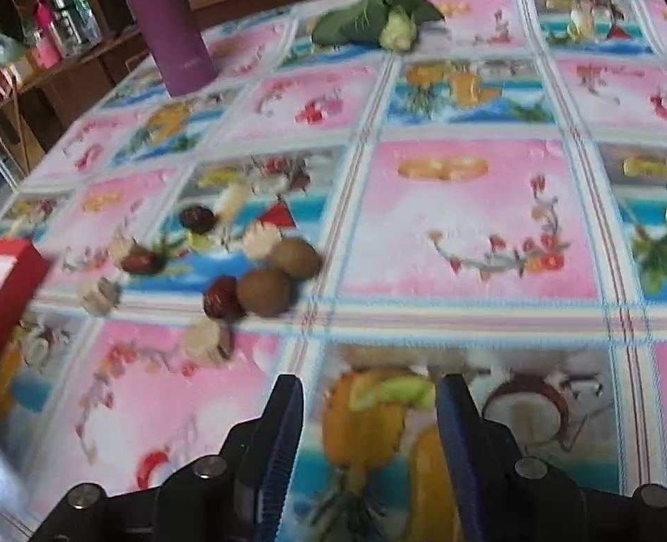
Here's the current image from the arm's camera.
Camera-to-bench at (475, 218) range? [centimeters] -> 21.7
I'm trying to figure out if the point at (522, 329) or the point at (546, 72) is closer to the camera. Which? -> point at (522, 329)
The point at (303, 318) is how far from the camera? [centimeters] -> 20.3
So is the point at (566, 244) further from the camera than 31 cm, would you say? True or false? -> false
How much more distant than the point at (286, 431) is the point at (286, 179)? [centimeters] -> 18.3
Tell me the distance from the viewpoint to the point at (311, 425). [centimeters] -> 16.6
Could you work out the distance between the bench at (475, 218) and the point at (303, 318)? [centimeters] -> 10.3
